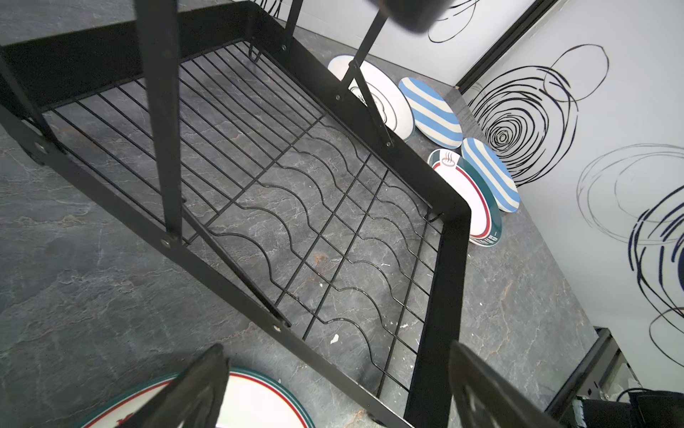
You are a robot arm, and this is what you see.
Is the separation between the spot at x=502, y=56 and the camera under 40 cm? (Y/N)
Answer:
N
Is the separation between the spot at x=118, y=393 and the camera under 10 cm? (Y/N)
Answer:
N
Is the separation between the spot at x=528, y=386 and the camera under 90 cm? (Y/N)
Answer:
Y
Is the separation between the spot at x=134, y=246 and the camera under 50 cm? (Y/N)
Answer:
Y
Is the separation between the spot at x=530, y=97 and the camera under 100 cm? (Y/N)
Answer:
Y
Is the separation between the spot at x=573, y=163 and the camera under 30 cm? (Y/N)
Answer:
N
